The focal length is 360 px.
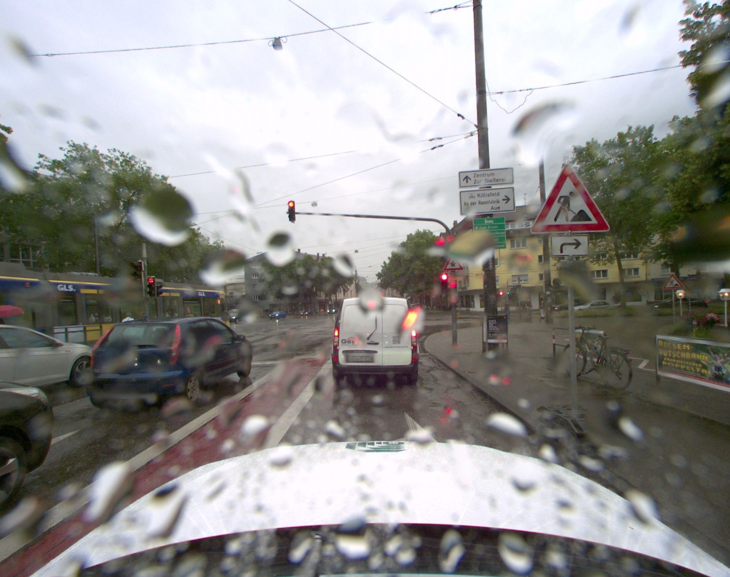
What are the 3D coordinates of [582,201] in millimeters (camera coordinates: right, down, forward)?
(2326, -910, 3829)

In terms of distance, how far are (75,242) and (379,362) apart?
131 ft

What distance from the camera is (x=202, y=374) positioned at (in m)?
6.02

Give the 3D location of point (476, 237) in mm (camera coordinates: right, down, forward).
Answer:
(3589, -1604, 11539)

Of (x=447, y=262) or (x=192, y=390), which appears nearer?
(x=192, y=390)

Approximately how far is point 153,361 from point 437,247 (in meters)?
9.03

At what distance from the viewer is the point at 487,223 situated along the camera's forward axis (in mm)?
11544

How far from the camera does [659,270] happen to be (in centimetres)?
4978

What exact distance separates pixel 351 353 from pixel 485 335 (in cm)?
622

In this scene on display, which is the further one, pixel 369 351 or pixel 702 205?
pixel 702 205

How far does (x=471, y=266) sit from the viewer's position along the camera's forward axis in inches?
465

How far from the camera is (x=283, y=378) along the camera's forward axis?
7856mm

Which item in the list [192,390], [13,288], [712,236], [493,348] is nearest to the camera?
[192,390]

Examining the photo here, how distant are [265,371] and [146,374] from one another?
3.32 metres

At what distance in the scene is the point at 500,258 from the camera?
1152cm

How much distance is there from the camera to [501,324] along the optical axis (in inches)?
450

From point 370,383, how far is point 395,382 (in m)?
0.48

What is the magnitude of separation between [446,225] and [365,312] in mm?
6251

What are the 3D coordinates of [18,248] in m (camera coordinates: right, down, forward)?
(-38.16, -4.29, 40.36)

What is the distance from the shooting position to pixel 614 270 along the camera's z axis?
51.2 meters

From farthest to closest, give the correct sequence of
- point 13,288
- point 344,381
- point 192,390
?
point 13,288, point 344,381, point 192,390

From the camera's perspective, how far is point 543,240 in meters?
3.99

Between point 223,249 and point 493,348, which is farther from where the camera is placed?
point 223,249
